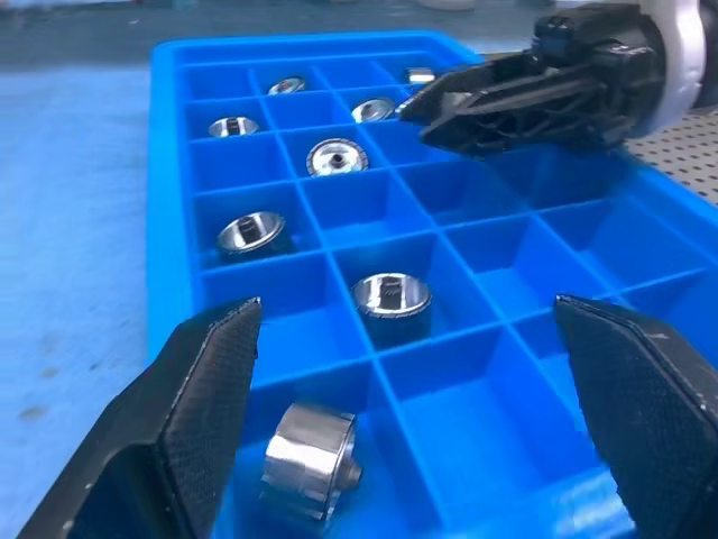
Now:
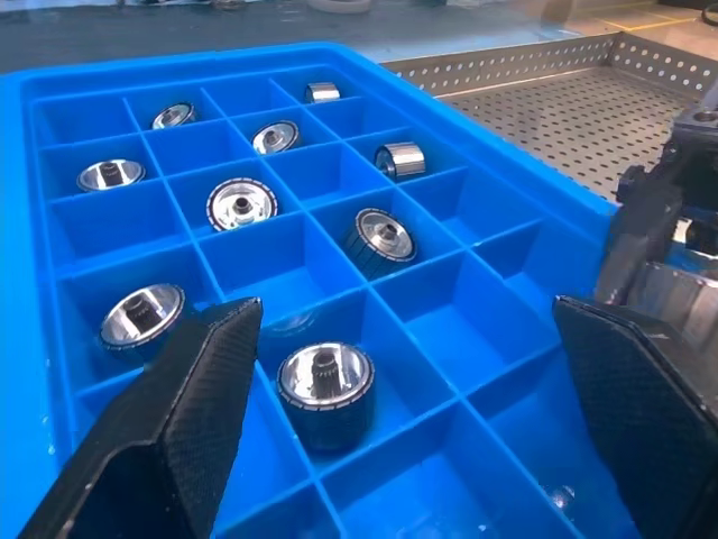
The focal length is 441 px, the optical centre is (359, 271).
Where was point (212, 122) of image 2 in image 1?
[318, 92]
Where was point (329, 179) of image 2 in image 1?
[415, 149]
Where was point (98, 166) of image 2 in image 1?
[224, 121]
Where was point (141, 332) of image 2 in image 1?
[248, 243]
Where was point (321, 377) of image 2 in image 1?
[386, 295]
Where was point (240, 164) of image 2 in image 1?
[339, 128]
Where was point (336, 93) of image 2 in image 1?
[431, 77]
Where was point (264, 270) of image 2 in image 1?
[349, 216]
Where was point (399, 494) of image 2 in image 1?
[441, 400]
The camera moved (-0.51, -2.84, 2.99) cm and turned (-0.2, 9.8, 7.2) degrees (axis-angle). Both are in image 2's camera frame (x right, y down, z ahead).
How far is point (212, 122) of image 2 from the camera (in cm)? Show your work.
Match in image 1: (318, 92)
Lens distortion: small
Corrected for the turn = (318, 92) rotated by (0.2, -9.8, -7.2) degrees = (217, 95)
Shift in y = 95 - 122 = -27 px
Pixels from centre = 95 - 271 = -176 px
Depth = (focal length * move down - pixels from centre * move ahead) / shift = (441 * (-2.84) - (-176) * 2.99) / (-27) = (-1252.44 - (-526.24)) / (-27) = -726.2 / (-27) = 26.9 cm
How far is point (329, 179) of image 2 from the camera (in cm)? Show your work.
Match in image 1: (415, 149)
Lens distortion: small
Corrected for the turn = (415, 149) rotated by (0.2, -9.8, -7.2) degrees = (324, 147)
Shift in y = 147 - 179 = -32 px
Pixels from centre = 147 - 271 = -124 px
Depth = (focal length * move down - pixels from centre * move ahead) / shift = (441 * (-2.84) - (-124) * 2.99) / (-32) = (-1252.44 - (-370.76)) / (-32) = -881.68 / (-32) = 27.6 cm
